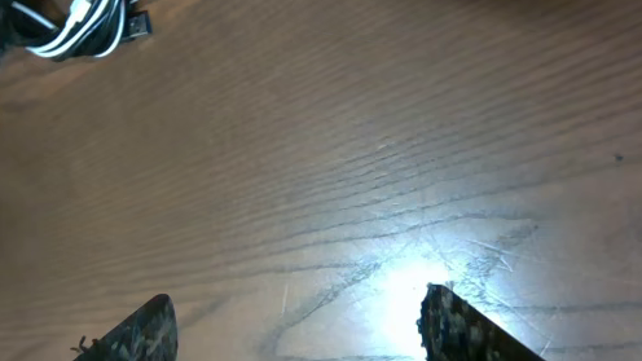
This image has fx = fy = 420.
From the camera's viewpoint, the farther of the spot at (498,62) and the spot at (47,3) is the spot at (47,3).
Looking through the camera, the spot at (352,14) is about twenty-two centimetres away.
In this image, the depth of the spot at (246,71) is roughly twenty-four centimetres.
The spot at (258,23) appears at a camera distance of twenty-three centimetres.
